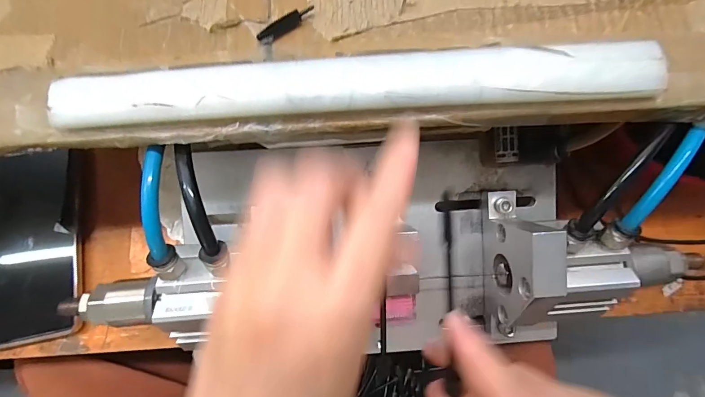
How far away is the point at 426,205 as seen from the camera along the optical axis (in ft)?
0.843

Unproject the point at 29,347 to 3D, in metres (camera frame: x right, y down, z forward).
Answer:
(-0.260, 0.120, 0.278)

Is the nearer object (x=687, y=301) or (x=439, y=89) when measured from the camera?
(x=439, y=89)

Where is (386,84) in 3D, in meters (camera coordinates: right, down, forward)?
(0.016, -0.054, 0.162)

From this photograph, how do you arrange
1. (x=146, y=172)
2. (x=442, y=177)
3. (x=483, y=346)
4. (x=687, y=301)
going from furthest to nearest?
1. (x=687, y=301)
2. (x=442, y=177)
3. (x=146, y=172)
4. (x=483, y=346)

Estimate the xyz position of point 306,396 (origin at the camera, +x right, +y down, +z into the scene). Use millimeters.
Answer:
(-14, 58, 101)

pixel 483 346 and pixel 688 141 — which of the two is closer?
pixel 483 346

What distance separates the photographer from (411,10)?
185mm

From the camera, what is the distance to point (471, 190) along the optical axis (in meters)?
0.256

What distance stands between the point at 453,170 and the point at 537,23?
0.347 ft

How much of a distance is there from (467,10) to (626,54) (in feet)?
0.257

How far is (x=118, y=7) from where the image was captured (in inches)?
7.46

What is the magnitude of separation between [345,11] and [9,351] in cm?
36.3

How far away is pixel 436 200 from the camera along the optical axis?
0.843ft

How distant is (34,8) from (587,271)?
0.352 m

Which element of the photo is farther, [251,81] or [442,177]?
[442,177]

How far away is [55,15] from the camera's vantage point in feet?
0.616

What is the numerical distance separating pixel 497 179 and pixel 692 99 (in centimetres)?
11.1

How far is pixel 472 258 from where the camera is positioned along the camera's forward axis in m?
0.260

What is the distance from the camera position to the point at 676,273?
222 millimetres

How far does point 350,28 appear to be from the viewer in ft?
0.603

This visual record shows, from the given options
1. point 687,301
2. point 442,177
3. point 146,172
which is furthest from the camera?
point 687,301

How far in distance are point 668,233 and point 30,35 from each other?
1.579ft
